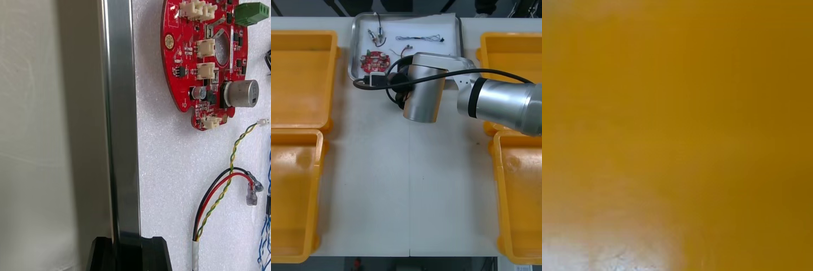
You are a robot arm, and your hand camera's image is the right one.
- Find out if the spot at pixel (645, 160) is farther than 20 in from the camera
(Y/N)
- N.
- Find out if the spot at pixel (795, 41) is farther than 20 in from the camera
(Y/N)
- N.
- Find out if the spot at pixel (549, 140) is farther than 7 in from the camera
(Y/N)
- Y.
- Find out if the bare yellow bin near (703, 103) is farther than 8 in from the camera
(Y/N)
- Y.
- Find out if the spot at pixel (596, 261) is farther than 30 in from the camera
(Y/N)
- N.
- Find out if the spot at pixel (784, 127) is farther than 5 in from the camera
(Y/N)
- Y.
